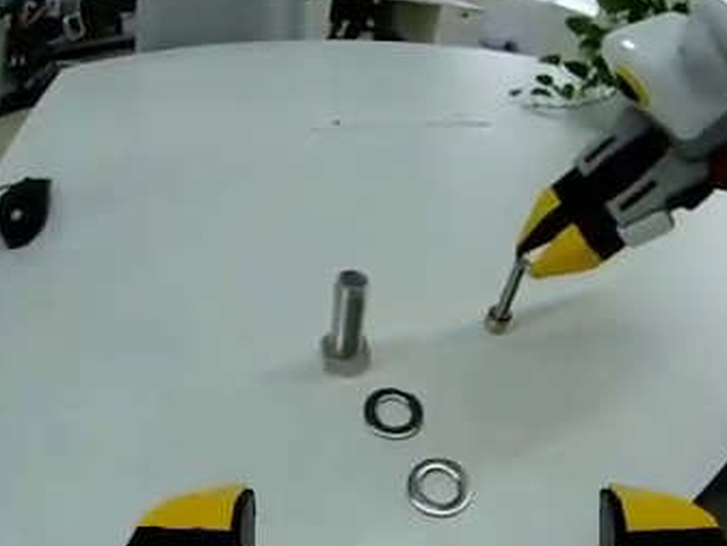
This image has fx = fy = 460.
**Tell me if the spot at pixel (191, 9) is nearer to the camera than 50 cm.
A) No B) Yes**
A) No

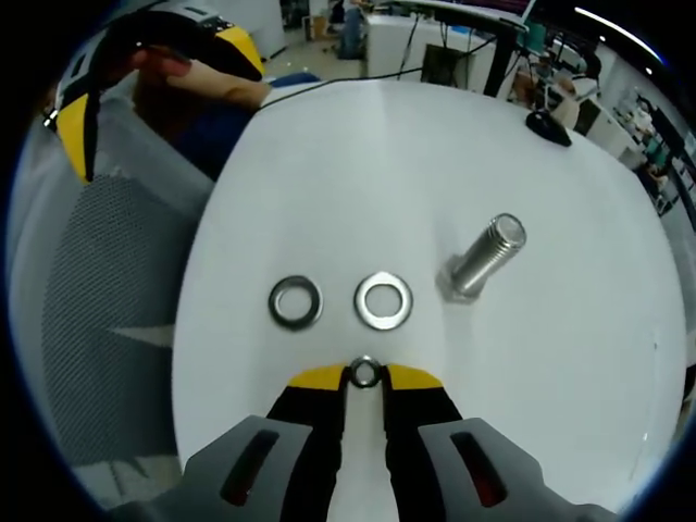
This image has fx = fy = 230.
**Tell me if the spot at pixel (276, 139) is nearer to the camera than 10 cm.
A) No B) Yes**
A) No

